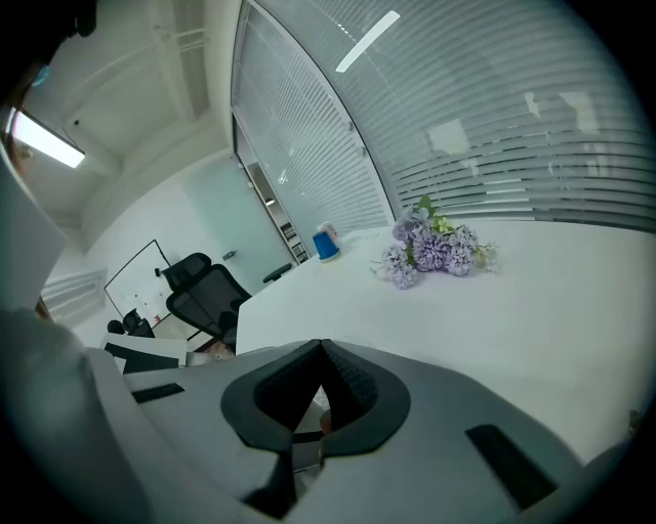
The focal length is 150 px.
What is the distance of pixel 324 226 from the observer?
1.715 feet

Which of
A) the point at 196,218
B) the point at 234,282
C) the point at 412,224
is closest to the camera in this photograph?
the point at 412,224

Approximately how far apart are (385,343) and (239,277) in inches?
89.67

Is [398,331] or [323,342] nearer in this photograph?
[323,342]

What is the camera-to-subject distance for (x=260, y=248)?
2.134 m

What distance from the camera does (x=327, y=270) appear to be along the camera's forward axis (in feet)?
1.489

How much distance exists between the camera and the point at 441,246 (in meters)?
0.199

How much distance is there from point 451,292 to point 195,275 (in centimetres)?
119.9

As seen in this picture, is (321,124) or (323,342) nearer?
(323,342)

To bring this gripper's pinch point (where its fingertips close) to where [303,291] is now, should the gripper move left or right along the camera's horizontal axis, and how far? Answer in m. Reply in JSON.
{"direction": "left", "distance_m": 0.055}

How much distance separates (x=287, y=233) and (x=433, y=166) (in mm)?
2193

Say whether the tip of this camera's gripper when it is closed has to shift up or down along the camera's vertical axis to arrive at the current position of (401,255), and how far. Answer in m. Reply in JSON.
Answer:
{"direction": "up", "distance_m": 0.065}

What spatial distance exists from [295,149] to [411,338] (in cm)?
94.9

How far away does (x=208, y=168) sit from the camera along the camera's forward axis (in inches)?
64.32

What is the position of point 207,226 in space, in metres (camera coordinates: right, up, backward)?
(-1.608, 0.491, -1.762)

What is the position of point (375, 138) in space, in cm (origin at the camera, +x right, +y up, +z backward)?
(14.9, 38.4, -39.1)

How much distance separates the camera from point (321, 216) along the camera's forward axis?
925mm

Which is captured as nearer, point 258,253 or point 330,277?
point 330,277

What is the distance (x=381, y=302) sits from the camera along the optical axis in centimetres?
24.2

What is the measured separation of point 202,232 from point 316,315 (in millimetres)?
2257

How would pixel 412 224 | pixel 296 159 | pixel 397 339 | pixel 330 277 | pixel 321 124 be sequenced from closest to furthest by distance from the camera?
pixel 397 339 → pixel 412 224 → pixel 330 277 → pixel 321 124 → pixel 296 159

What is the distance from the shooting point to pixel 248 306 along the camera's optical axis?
1.623ft

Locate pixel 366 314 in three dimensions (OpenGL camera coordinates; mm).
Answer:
(62, -82, -235)

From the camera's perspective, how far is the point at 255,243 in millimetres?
2093

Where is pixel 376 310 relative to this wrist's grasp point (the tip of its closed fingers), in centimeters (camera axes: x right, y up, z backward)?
(8.5, -2.2, -12.6)

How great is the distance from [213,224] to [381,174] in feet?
7.168

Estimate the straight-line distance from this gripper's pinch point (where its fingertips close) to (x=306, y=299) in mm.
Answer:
261
